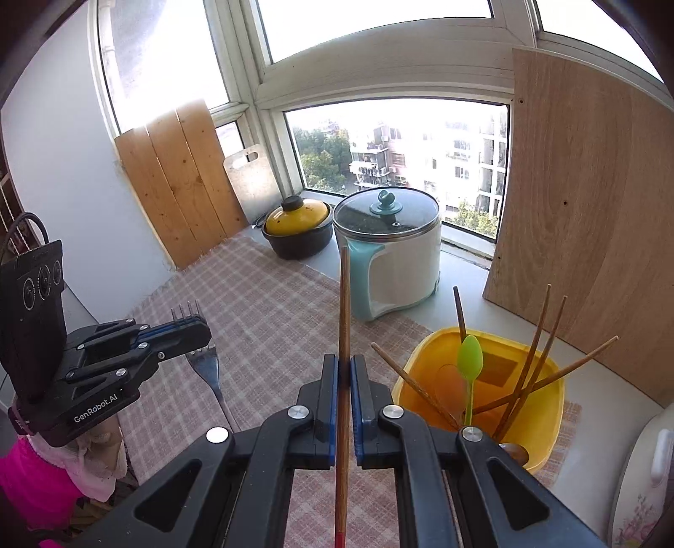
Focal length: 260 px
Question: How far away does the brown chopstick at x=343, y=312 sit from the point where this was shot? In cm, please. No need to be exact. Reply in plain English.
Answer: From the viewpoint of this photo, the brown chopstick at x=343, y=312 is 14 cm away.

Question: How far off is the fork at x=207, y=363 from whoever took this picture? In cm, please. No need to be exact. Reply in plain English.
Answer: The depth of the fork at x=207, y=363 is 16 cm.

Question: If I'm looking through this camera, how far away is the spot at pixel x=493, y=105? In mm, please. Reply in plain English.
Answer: The spot at pixel x=493, y=105 lies at roughly 293 mm from the camera.

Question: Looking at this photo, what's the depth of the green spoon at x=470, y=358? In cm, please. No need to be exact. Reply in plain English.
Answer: The green spoon at x=470, y=358 sits 19 cm from the camera.

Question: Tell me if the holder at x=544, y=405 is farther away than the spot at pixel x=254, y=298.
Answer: no

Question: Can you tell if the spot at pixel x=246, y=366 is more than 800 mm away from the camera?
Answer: no

